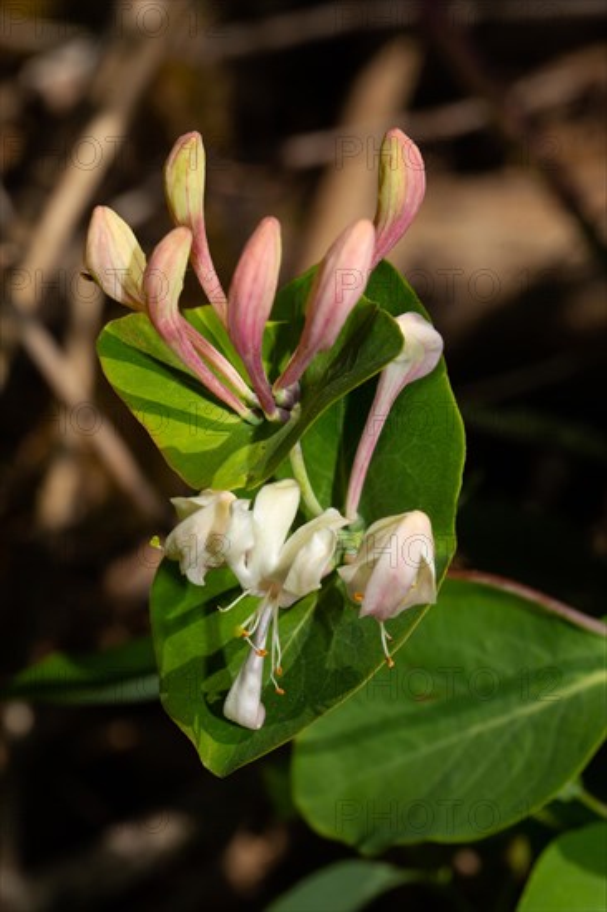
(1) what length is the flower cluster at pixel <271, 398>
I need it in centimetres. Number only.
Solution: 6.6
